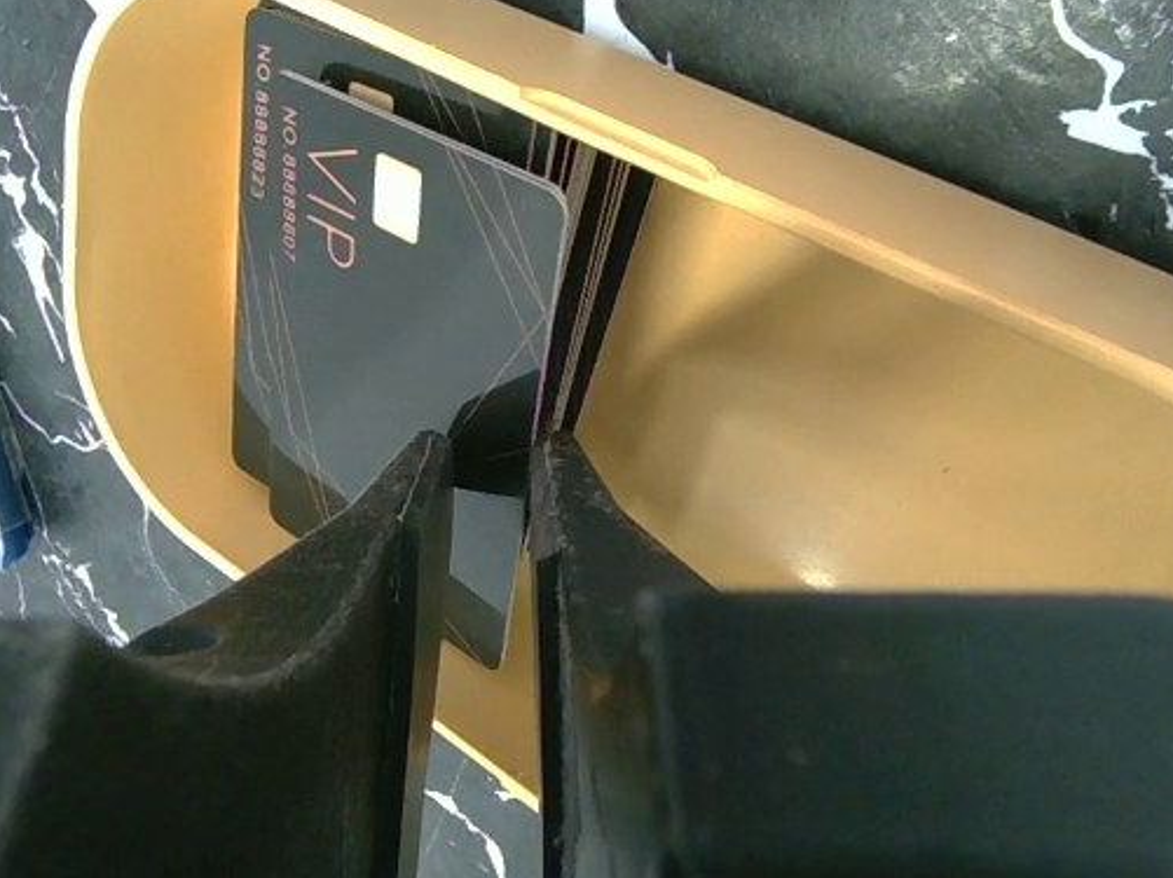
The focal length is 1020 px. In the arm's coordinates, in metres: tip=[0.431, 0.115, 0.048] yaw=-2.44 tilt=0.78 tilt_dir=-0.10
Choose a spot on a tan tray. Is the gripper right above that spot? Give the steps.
Tan tray: pixel (921, 399)
Spot straight below the gripper: (488, 452)
Error right in the picture ≈ 0.052 m
Error up in the picture ≈ 0.011 m
Picture right, in the arm's axes = (cos(yaw), sin(yaw)) = (cos(-2.44), sin(-2.44)) = (-0.764, -0.645)
Picture up, in the arm's axes = (-sin(yaw), cos(yaw)) = (0.645, -0.764)
Move = error right × picture right + error up × picture up = 0.052 × (-0.764, -0.645) + 0.011 × (0.645, -0.764) = (-0.033, -0.042) m
Goal = tip + move = (0.431, 0.115) + (-0.033, -0.042) = (0.398, 0.073) m
Length of the move = √((-0.033)² + (-0.042)²) = 0.053 m
Lined up (within 0.02 m)? 0.053 ≥ 0.02, so no
